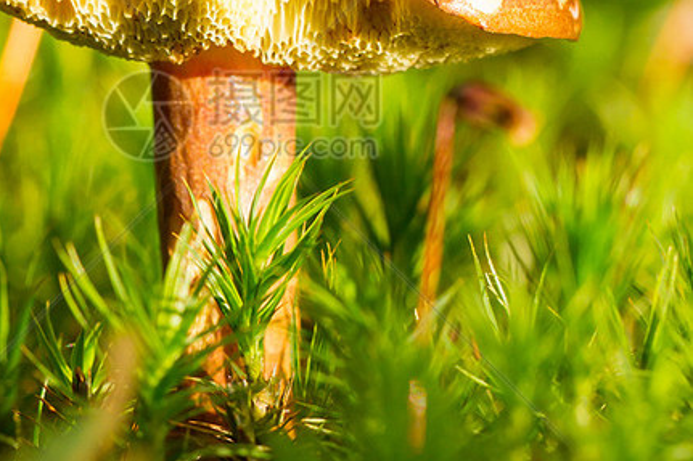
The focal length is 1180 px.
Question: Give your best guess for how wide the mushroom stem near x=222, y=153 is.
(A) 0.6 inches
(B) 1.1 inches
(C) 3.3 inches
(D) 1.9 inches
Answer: A

